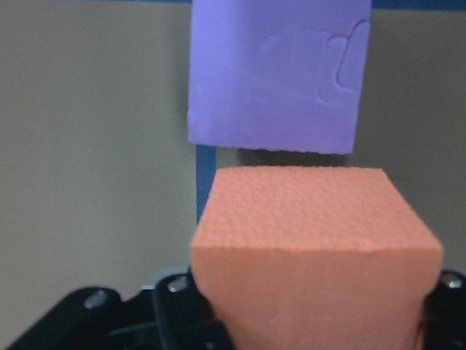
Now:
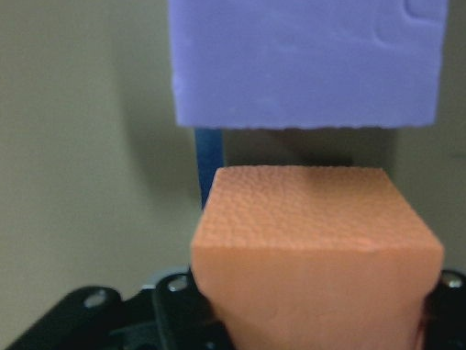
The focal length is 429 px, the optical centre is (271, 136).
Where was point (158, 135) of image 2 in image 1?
[168, 146]
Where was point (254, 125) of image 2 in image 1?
[238, 145]
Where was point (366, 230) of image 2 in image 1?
moved
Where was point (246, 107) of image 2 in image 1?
[233, 133]
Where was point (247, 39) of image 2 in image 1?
[237, 92]
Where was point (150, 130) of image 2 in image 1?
[163, 142]
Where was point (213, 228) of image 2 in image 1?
moved
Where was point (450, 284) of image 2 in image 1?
on the gripper
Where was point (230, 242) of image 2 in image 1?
moved
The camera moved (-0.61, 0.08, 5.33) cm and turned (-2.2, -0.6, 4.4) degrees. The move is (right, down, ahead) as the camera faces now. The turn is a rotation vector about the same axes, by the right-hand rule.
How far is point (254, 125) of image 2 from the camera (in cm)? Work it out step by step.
In image 1: (238, 145)
Lens distortion: small
Without the rotation = (238, 145) rotated by (2.2, 0.6, -4.4) degrees = (243, 131)
Shift in x = 243 − 254 = -11 px
Pixels from centre = 243 − 271 = -28 px
Depth = (focal length × move right − pixels from centre × move ahead) / shift = (429 × (-0.61) − (-28) × 5.33) / (-11) = (-261.69 − (-149.24)) / (-11) = -112.45 / (-11) = 10.2 cm
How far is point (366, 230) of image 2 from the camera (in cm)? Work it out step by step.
In image 1: it moved, so can't triangulate
Estimated depth ≈ 11.0 cm
